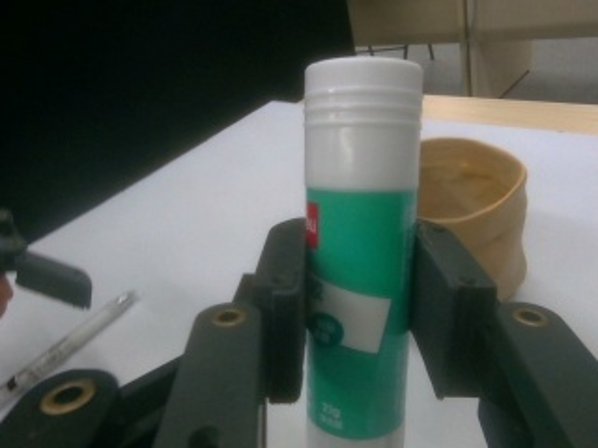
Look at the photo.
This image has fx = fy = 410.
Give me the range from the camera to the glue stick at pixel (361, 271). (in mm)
Roughly 83 millimetres from the viewpoint.
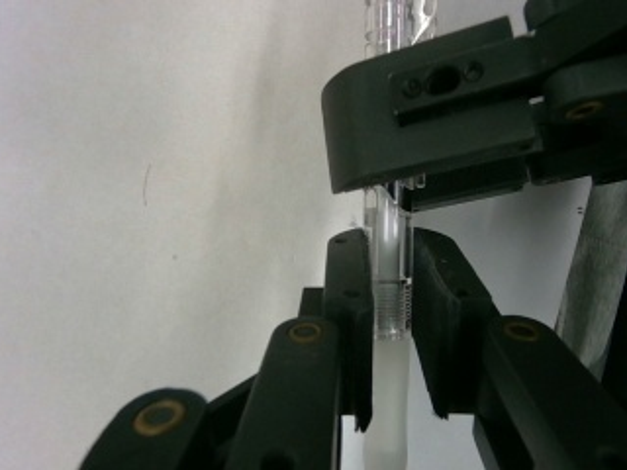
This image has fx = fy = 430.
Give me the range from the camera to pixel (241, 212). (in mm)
Roughly 153 millimetres from the viewpoint.
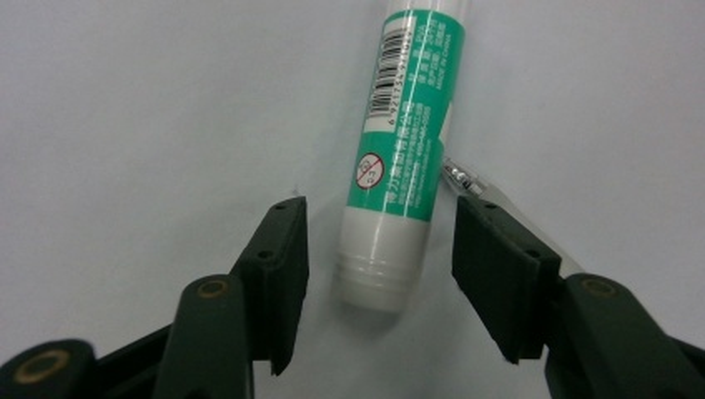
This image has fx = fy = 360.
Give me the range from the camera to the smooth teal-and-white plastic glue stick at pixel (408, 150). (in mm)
Roughly 97 millimetres from the viewpoint.
